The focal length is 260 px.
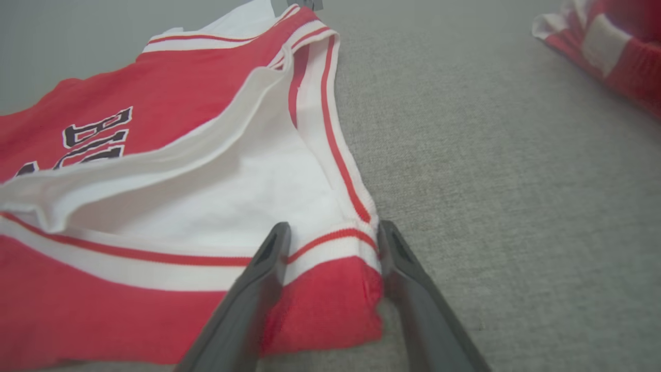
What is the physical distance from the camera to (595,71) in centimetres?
11.9

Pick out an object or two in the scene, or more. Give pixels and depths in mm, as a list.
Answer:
- garment (155,104): 179 mm

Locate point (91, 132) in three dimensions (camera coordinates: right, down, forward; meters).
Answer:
(-0.167, -0.050, 0.174)

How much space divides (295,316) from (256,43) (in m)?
0.20

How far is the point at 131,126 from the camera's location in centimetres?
16.8

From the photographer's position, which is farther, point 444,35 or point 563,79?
point 444,35

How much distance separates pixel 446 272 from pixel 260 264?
0.06 meters

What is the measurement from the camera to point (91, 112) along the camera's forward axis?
191mm

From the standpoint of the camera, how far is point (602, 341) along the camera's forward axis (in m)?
0.07

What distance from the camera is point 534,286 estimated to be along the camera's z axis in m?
0.08

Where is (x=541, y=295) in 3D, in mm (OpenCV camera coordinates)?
(67, 29, 77)

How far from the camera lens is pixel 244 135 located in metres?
0.12

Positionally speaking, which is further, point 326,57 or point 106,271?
point 326,57

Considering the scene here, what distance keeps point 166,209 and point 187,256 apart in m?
0.03

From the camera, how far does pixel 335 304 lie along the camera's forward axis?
0.08 meters

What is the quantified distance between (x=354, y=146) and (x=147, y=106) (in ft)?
0.52

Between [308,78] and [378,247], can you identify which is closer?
[378,247]

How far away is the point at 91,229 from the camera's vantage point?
0.11m
